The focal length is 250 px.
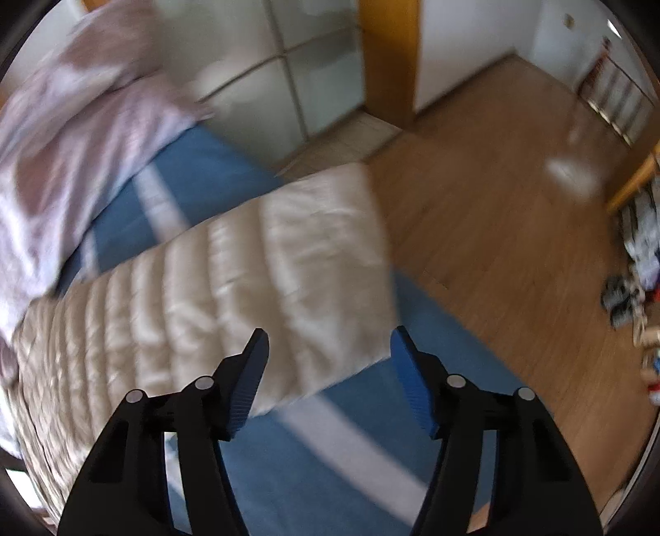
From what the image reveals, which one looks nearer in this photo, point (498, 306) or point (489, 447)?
point (489, 447)

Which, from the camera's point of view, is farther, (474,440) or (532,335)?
(532,335)

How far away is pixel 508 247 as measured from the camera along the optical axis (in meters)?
0.903

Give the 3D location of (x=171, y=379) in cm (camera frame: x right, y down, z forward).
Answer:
(-11.6, 8.4, 14.9)

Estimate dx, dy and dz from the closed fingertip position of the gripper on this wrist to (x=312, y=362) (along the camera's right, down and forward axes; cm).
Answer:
(-1.1, 2.3, 2.2)

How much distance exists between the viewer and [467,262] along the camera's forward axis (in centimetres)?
90.8

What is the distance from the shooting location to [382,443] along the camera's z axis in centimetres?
13.6

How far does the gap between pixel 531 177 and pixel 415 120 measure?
0.731 m

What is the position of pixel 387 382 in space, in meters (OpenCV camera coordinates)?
(0.038, 0.075, 0.151)

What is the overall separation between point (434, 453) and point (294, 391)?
10.5 centimetres

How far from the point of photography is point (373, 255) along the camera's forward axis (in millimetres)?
171

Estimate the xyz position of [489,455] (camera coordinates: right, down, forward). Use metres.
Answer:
(0.113, 0.134, 0.116)

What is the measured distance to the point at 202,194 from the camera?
214 mm

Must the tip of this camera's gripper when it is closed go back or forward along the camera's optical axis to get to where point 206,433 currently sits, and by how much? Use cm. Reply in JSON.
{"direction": "back", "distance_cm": 7.8}

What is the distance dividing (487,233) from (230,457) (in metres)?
1.129

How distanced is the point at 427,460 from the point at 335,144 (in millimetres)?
1270

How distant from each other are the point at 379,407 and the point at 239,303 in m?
0.117

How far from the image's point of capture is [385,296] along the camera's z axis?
0.162 metres

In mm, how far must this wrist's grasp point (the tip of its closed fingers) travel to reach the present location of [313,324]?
29

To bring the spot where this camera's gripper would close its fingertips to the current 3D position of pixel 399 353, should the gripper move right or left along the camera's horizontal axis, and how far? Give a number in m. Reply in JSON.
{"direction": "right", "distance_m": 0.029}

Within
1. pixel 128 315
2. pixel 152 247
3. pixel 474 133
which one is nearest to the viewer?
pixel 128 315

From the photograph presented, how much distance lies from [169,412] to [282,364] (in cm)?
9.3

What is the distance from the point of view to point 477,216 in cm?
96.7

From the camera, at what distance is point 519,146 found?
3.579 ft

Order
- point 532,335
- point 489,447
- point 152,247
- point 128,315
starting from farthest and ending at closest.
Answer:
point 532,335 → point 152,247 → point 128,315 → point 489,447

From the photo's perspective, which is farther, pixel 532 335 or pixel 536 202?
pixel 536 202

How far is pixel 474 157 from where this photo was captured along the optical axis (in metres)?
1.077
